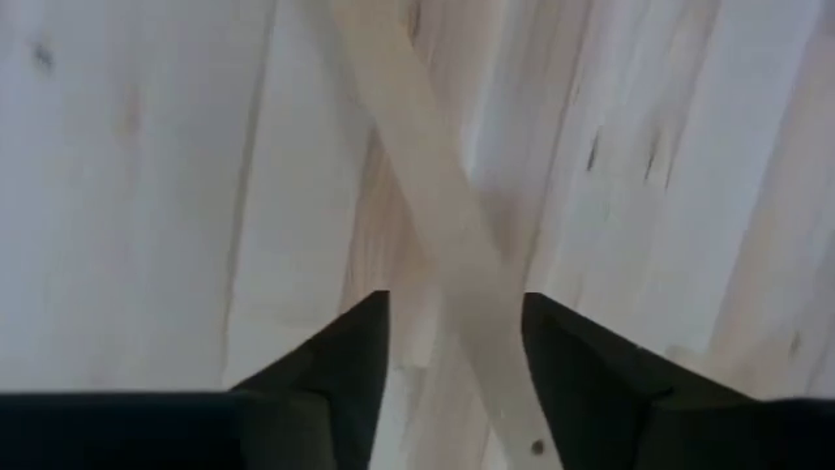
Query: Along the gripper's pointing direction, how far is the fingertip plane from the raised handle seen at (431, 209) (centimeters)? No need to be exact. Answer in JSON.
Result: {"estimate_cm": 8}
